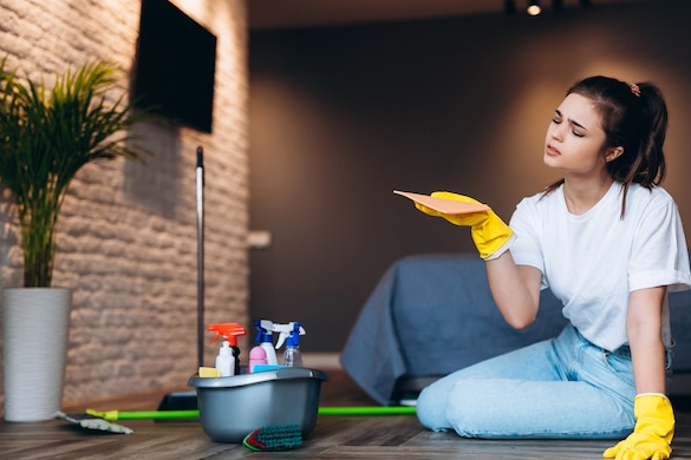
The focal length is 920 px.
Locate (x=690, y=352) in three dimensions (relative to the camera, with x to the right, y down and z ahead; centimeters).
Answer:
(119, 42, 317)

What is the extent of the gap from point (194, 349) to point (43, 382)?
6.37ft

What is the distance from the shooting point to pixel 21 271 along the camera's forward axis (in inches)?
129

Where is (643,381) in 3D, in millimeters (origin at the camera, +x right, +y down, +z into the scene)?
(632, 322, 1950)

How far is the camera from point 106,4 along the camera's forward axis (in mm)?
4050

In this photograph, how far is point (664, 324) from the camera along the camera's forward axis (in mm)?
2143

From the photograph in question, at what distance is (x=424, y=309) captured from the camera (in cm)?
332

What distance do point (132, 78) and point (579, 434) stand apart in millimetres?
2845

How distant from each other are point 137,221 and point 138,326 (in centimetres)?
49

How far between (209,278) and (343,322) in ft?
4.57

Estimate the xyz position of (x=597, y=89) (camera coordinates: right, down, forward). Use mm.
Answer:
(580, -326, 2118)

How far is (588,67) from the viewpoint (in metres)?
6.15

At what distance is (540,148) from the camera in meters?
6.17

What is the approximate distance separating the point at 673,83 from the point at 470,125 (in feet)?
4.43

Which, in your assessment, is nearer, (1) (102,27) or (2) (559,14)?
(1) (102,27)

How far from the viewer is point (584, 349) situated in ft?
7.35

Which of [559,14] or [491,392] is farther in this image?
[559,14]

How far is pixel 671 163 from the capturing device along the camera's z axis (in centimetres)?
599

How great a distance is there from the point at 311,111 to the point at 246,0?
3.33ft

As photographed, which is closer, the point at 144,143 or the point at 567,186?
the point at 567,186

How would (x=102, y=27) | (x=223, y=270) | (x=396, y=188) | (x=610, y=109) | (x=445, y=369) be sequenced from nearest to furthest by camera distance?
1. (x=610, y=109)
2. (x=445, y=369)
3. (x=102, y=27)
4. (x=223, y=270)
5. (x=396, y=188)

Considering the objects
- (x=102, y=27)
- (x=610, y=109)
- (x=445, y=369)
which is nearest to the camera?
(x=610, y=109)

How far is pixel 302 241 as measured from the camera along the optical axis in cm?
648
